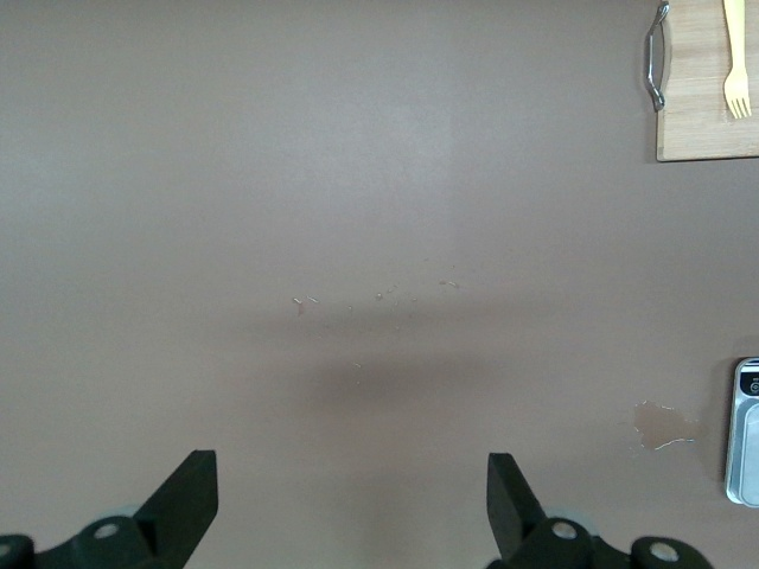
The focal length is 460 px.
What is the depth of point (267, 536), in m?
0.659
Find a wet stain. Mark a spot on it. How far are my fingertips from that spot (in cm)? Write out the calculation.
Where the fingertips would meet: at (354, 463), depth ≈ 16.4 cm
Wet stain: at (662, 426), depth ≈ 61.8 cm
Forward = object depth − fingertip depth = 61.8 − 16.4 = 45.4 cm
Right of the fingertips ≈ 38.9 cm
Down from the fingertips ≈ 12.3 cm
Straight-line distance = √(forward² + right² + down²) = √(45.4² + 38.9² + 12.3²) = 61.0 cm
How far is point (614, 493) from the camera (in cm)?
63.6
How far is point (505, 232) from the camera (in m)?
0.580
